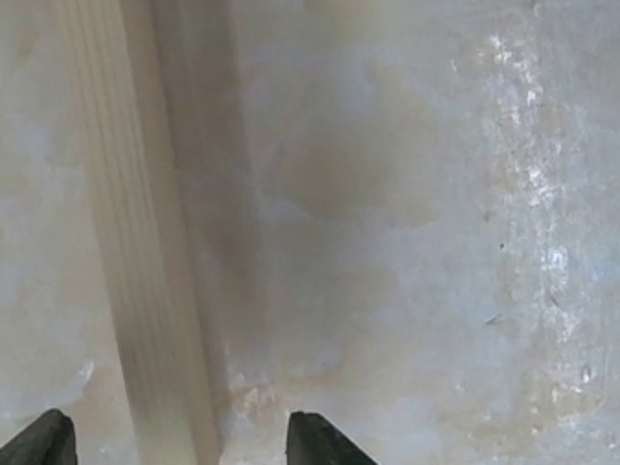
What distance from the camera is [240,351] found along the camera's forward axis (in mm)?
172

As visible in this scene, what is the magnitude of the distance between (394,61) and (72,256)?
0.252ft

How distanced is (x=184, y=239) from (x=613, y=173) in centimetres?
8.4

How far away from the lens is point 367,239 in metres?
0.165

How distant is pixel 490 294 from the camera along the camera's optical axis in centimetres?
16.7

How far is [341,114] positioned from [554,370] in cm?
6.9

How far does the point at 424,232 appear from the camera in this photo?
16.4cm

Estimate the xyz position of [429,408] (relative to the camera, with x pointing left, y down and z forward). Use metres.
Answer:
(-0.025, 0.038, 0.174)

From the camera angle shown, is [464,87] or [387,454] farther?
[387,454]

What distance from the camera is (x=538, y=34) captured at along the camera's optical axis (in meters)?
0.154

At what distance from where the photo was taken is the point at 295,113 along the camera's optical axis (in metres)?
0.159

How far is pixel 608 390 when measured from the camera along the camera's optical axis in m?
0.171

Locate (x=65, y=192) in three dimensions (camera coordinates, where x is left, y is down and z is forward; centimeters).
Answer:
(5.2, -0.9, 16.4)

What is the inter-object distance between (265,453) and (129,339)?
0.150 feet

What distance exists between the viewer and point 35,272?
0.554ft

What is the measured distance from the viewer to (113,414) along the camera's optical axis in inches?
6.98

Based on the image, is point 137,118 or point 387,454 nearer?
point 137,118

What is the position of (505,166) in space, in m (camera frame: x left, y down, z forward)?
(-0.037, -0.012, 0.160)

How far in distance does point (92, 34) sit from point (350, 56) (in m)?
0.048

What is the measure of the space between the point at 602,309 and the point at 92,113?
0.351ft
